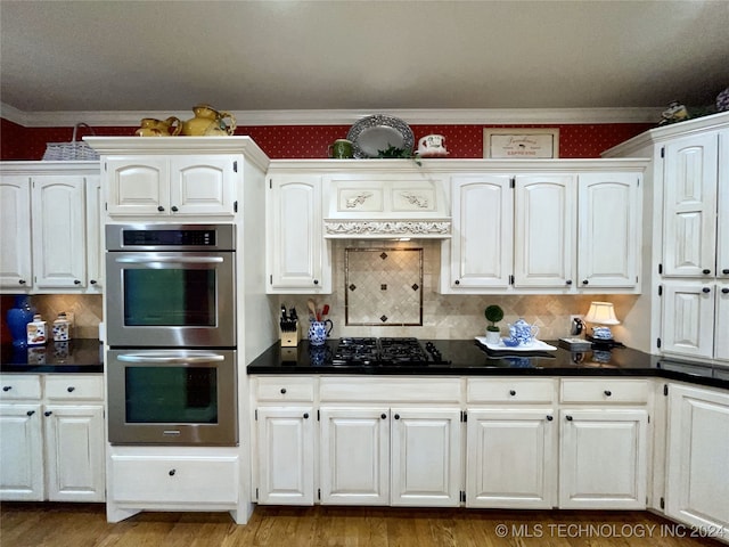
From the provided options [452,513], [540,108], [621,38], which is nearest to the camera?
[621,38]

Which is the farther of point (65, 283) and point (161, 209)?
point (65, 283)

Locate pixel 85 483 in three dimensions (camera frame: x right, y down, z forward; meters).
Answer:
(-1.71, 1.29, 2.16)

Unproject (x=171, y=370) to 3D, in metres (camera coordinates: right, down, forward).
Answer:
(-1.13, 0.57, 2.06)

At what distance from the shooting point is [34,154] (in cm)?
281

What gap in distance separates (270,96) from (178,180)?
3.07ft

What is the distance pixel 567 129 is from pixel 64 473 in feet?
13.8

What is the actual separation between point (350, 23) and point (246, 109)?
1.28m

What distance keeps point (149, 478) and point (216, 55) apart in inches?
97.5

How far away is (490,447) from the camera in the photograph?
2080mm

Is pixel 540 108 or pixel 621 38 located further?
pixel 540 108

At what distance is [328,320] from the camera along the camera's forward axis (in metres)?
2.78

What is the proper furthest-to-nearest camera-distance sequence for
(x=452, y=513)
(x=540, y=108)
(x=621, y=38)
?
(x=540, y=108), (x=452, y=513), (x=621, y=38)

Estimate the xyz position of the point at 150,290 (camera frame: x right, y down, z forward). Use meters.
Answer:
(-1.24, 0.10, 2.06)

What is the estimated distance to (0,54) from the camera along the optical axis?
2.02 metres

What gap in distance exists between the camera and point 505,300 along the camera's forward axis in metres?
2.76

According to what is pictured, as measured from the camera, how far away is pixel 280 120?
2768 mm

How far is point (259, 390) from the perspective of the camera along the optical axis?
212 cm

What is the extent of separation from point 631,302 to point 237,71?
10.0ft

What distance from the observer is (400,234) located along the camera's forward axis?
226cm

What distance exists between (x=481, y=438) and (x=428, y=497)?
1.55 feet

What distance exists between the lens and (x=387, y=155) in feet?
8.08

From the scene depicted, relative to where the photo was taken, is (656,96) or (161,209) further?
(656,96)
